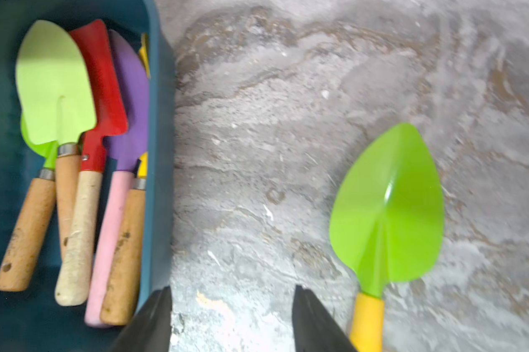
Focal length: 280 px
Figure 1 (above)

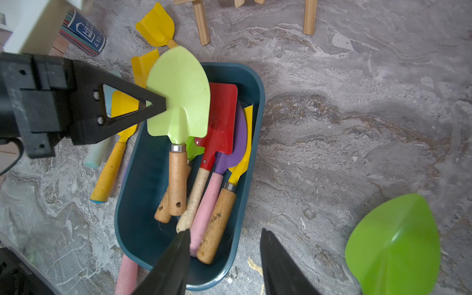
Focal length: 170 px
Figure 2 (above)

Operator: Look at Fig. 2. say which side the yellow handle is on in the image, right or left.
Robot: left
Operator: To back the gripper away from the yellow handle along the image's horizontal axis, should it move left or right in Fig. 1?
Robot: left
